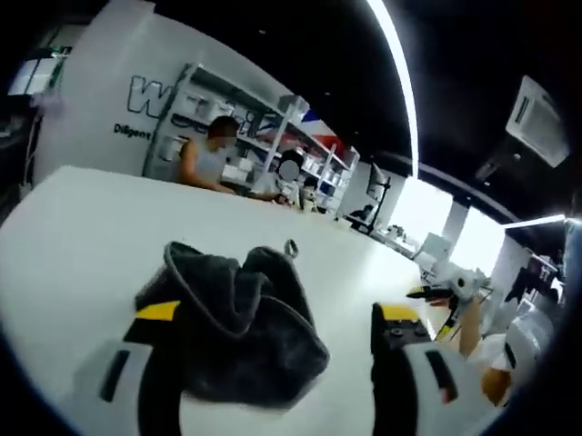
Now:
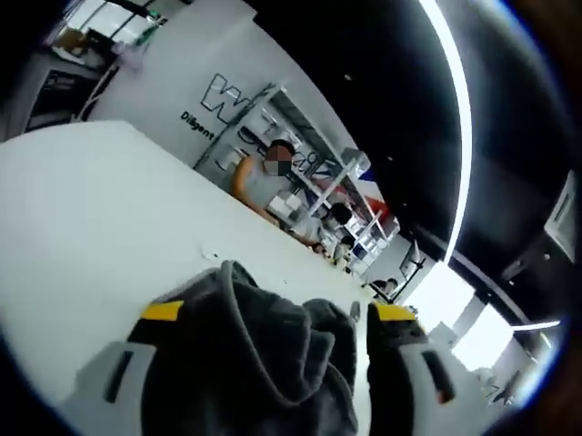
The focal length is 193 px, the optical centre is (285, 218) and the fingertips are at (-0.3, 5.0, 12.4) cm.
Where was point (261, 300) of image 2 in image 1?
[198, 263]
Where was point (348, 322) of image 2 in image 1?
[285, 259]
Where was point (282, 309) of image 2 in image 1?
[214, 264]
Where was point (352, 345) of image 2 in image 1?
[293, 277]
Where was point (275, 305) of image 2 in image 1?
[209, 263]
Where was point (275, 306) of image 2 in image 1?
[209, 264]
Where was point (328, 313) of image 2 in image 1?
[264, 256]
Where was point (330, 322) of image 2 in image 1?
[266, 262]
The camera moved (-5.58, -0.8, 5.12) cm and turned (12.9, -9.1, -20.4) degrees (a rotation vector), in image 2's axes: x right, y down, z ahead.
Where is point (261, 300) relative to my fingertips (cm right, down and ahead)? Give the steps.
Match in image 1: (198, 263)
Lens distortion: too large to triangulate
Depth by eye ~ 13.7 cm
Right of the camera ~ -1.8 cm
Down from the camera ~ 6.3 cm
From the fingertips = (right, down, depth) - fingertips = (-1.8, 6.3, 13.7) - (-0.3, 5.0, 12.4) = (-1.5, 1.3, 1.3) cm
Between the fingers? maybe
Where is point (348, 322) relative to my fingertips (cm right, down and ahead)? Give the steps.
Match in image 1: (285, 259)
Lens distortion: too large to triangulate
Depth by eye ~ 17.8 cm
Right of the camera ~ 6.9 cm
Down from the camera ~ 11.4 cm
From the fingertips = (right, down, depth) - fingertips = (6.9, 11.4, 17.8) - (-0.3, 5.0, 12.4) = (7.2, 6.4, 5.4) cm
Between the fingers? no
